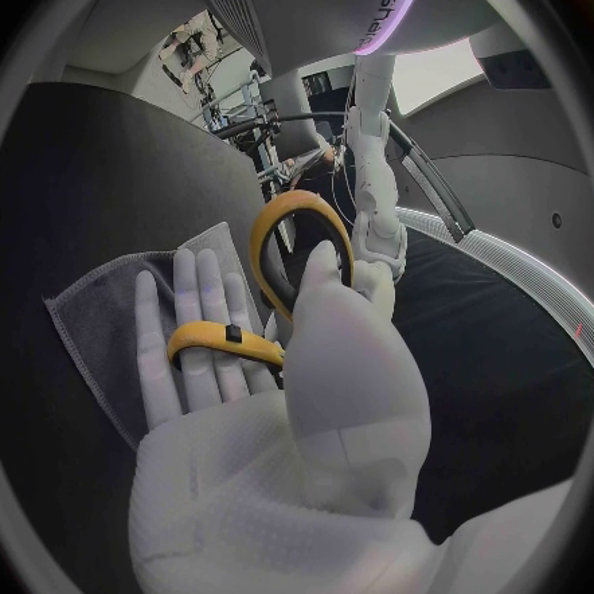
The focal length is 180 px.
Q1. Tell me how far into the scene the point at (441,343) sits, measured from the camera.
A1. About 32.7 inches.

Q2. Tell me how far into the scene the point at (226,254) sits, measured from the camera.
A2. About 11.8 inches.

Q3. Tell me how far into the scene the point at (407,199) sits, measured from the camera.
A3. About 75.0 inches.

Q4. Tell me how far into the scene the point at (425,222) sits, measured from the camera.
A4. About 67.4 inches.

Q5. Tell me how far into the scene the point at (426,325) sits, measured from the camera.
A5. About 37.7 inches.

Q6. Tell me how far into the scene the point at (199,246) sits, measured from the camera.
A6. About 9.0 inches.

